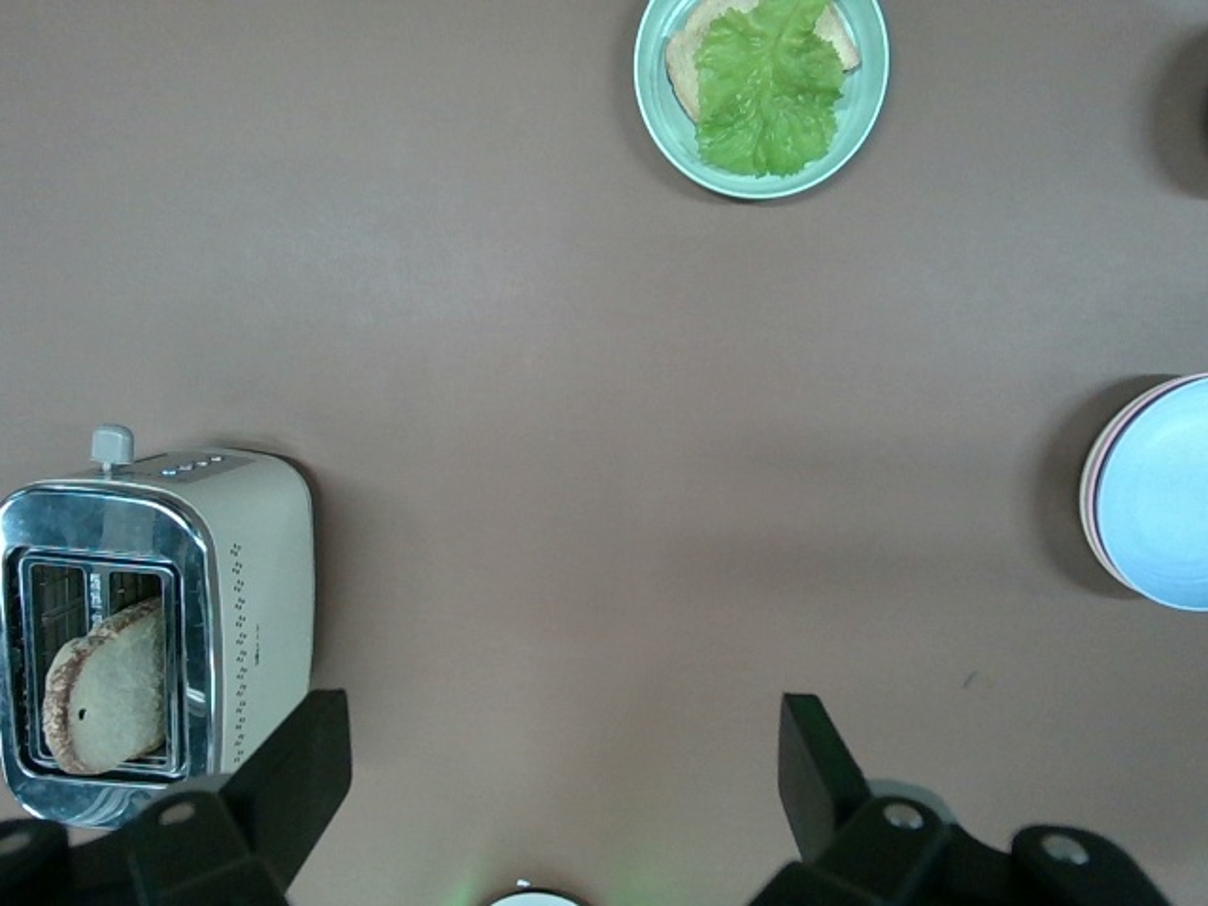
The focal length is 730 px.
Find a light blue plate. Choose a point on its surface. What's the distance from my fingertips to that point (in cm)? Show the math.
Where the fingertips would meet: at (564, 737), depth ~ 16.4 cm
Light blue plate: at (1152, 501), depth ~ 62.1 cm
Forward = object depth - fingertip depth = 62.1 - 16.4 = 45.7 cm
Right of the fingertips ~ 47.5 cm
Down from the fingertips ~ -2.8 cm
Straight-line distance = sqrt(forward**2 + right**2 + down**2) = sqrt(45.7**2 + 47.5**2 + (-2.8)**2) = 66.0 cm
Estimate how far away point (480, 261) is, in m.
0.614
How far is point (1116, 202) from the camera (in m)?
0.601
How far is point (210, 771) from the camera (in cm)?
50.3
